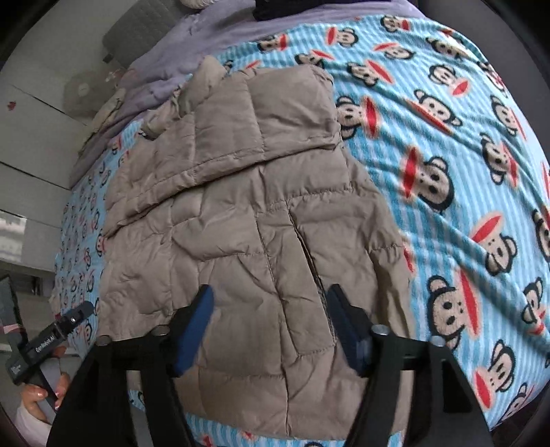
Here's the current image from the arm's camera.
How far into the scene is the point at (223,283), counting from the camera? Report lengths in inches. 8.1
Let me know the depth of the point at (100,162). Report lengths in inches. 24.2
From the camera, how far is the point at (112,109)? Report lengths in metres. 0.659
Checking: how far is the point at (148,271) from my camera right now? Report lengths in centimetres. 25.8
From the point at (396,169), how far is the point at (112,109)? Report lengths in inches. 44.3
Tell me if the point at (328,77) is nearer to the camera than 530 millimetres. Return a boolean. True
